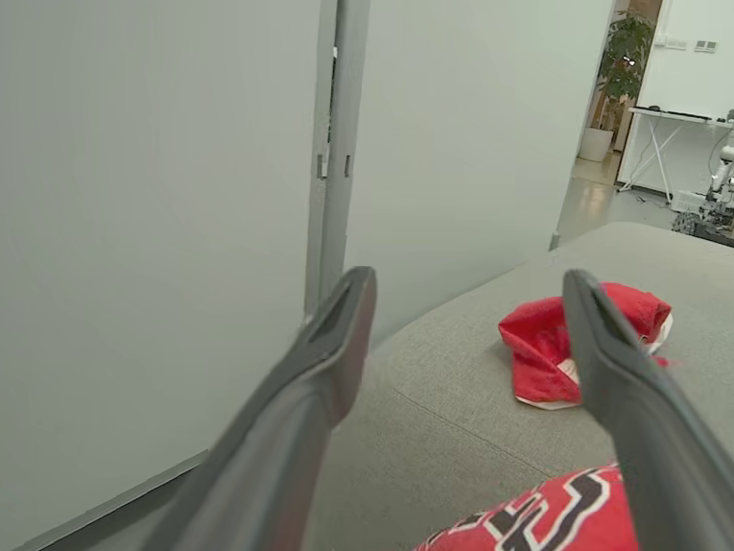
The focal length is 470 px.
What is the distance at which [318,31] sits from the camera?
0.625 meters

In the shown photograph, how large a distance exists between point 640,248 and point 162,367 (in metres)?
0.890

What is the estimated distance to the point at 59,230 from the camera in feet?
1.655

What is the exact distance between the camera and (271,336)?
2.476ft

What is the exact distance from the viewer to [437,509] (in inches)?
16.92

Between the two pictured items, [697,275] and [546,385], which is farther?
[697,275]

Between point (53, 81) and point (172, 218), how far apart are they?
0.577ft

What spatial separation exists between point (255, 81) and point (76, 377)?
39.2cm

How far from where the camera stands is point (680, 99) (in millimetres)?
3276

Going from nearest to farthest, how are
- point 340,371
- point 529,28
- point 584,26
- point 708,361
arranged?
1. point 340,371
2. point 708,361
3. point 529,28
4. point 584,26

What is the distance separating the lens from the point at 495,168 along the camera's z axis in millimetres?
1063

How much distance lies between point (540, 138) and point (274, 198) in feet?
2.681

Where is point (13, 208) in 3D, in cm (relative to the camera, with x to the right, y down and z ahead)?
(-31.6, -6.1, 47.1)

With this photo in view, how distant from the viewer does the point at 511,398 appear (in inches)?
17.48

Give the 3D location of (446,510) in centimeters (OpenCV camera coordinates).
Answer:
(7.2, 21.3, 42.3)

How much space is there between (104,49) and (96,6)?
0.121 feet

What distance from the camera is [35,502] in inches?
22.84

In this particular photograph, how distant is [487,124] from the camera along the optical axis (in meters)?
0.984

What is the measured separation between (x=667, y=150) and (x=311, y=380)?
4314 mm

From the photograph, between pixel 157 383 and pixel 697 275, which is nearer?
pixel 157 383

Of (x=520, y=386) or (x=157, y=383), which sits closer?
(x=520, y=386)

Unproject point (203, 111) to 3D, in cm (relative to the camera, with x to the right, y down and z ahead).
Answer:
(-18.2, -18.6, 56.1)

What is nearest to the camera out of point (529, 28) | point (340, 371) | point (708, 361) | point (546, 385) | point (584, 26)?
point (340, 371)
